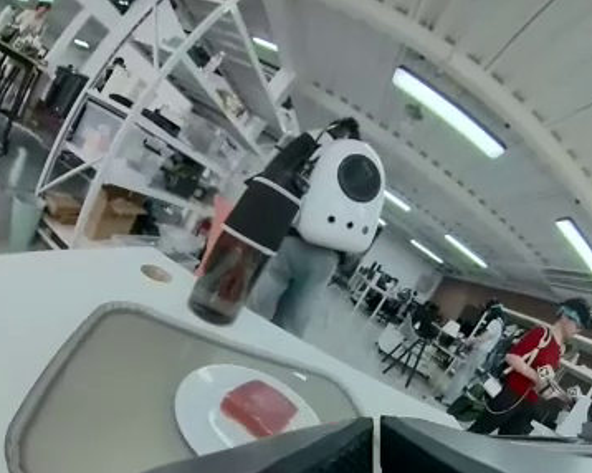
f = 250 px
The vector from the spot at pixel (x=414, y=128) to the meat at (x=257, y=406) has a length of 3.66 m.
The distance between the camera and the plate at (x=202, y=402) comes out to 0.22 m.
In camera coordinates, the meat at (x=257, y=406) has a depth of 0.22 m.
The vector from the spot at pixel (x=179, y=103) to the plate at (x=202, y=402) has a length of 2.38 m.
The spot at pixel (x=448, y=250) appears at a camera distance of 4.11 m.
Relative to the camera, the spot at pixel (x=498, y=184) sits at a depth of 2.58 m.
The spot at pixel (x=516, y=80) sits 1.41 m from the camera.
